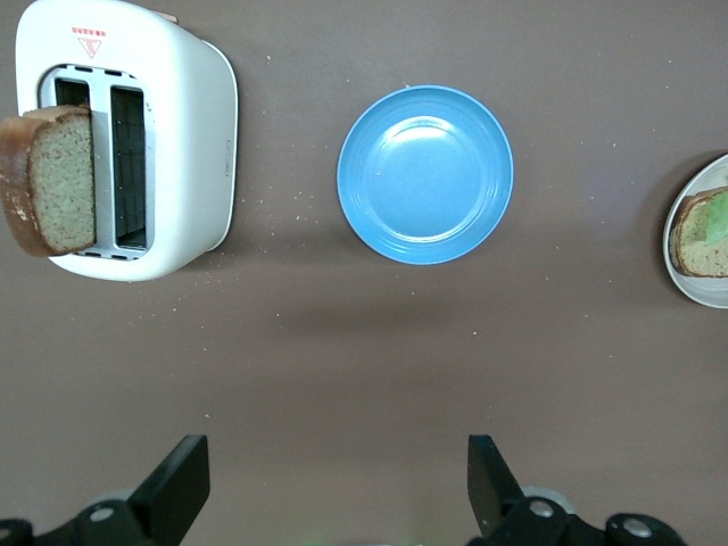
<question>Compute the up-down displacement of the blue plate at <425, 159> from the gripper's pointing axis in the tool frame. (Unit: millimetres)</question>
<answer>168 millimeters up relative to the gripper axis.</answer>
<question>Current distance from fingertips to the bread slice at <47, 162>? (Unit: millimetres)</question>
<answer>Looks like 290 millimeters.</answer>
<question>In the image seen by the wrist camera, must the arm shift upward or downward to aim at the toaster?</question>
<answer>Go up.</answer>
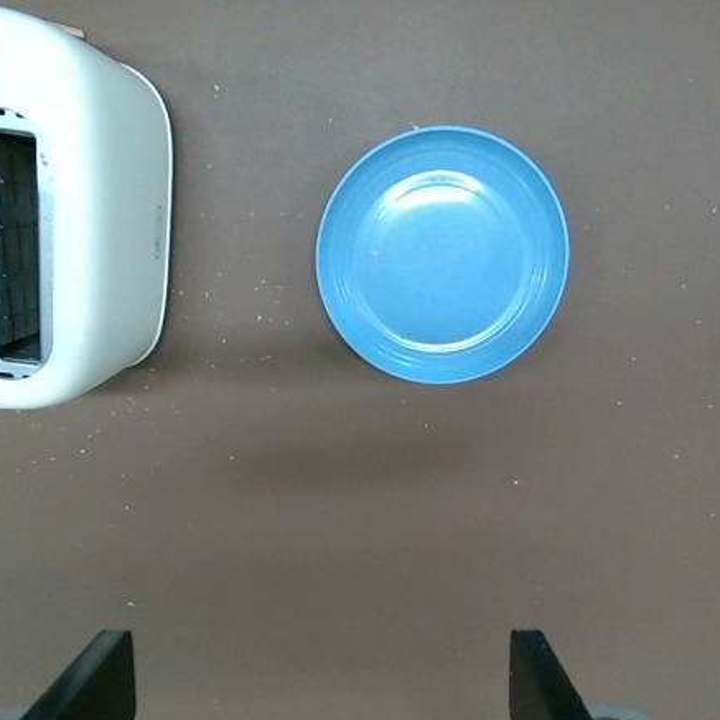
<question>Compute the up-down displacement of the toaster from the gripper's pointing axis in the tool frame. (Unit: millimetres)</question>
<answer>193 millimeters up relative to the gripper axis.</answer>
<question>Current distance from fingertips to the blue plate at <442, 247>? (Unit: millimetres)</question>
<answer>Looks like 402 millimeters.</answer>
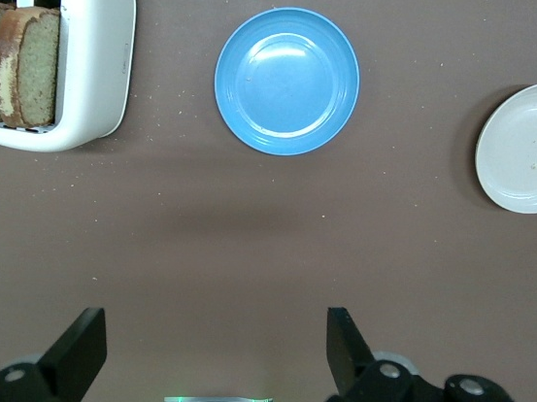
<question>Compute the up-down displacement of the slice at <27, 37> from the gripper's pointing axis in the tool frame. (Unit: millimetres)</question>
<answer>162 millimeters up relative to the gripper axis.</answer>
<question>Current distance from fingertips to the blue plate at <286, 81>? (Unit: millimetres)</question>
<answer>Looks like 420 millimeters.</answer>
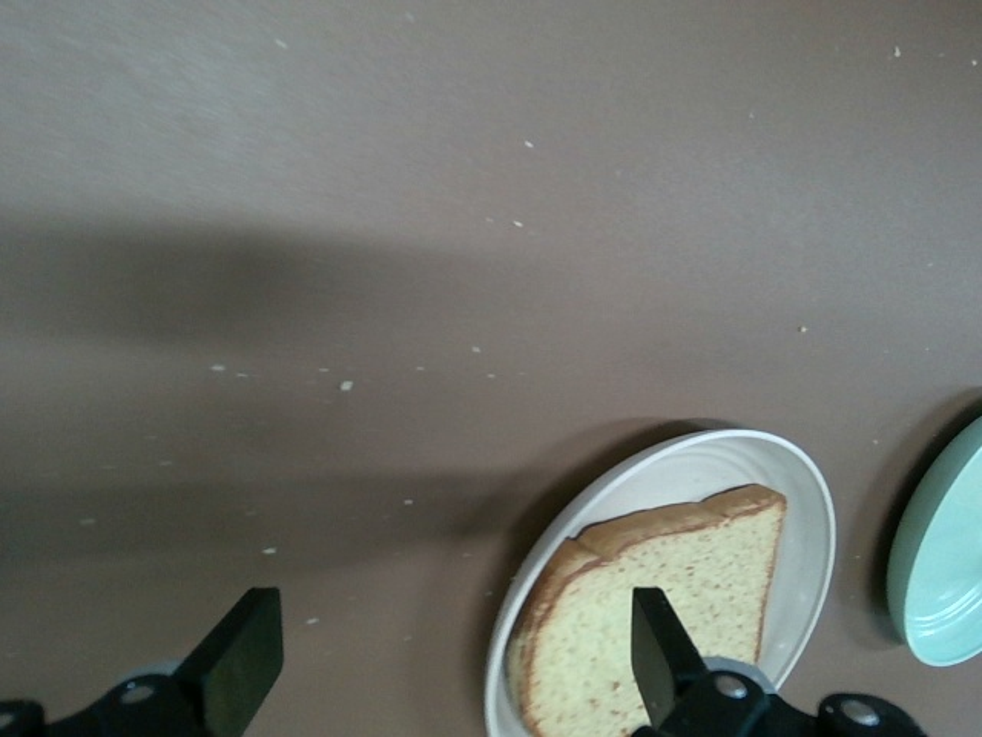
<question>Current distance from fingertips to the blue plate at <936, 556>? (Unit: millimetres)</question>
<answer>Looks like 399 millimeters.</answer>
